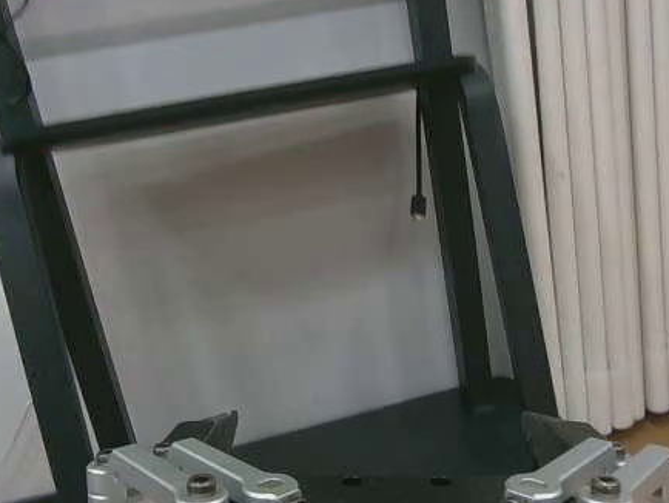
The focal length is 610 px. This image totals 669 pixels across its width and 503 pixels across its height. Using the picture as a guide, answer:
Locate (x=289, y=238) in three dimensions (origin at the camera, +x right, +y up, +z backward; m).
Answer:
(-0.070, 0.019, -0.933)

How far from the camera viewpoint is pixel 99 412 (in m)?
0.793

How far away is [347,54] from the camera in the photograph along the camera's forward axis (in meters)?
0.898

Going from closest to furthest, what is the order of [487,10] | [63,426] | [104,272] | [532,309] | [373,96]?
[63,426], [532,309], [373,96], [487,10], [104,272]

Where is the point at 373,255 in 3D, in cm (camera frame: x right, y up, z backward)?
(6.2, -0.7, -95.9)

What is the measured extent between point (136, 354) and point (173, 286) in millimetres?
122

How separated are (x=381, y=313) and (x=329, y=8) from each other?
0.467 m

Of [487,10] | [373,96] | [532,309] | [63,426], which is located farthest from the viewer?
[487,10]

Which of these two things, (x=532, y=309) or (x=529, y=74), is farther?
(x=529, y=74)

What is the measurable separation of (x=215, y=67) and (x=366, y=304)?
422mm

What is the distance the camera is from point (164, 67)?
0.863m

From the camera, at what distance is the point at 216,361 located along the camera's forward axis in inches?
37.41

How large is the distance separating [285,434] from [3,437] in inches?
17.03

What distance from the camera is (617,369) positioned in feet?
2.881

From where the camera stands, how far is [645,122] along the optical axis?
825 millimetres

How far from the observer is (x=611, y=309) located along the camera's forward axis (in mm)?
861

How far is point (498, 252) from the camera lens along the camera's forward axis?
2.282 ft

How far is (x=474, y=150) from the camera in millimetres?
693

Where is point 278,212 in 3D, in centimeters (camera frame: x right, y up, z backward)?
(-8.5, 5.8, -92.4)

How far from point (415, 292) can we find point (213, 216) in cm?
34.1

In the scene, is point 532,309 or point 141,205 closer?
point 532,309

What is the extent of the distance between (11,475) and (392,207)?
28.73 inches

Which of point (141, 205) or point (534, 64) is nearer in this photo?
point (534, 64)
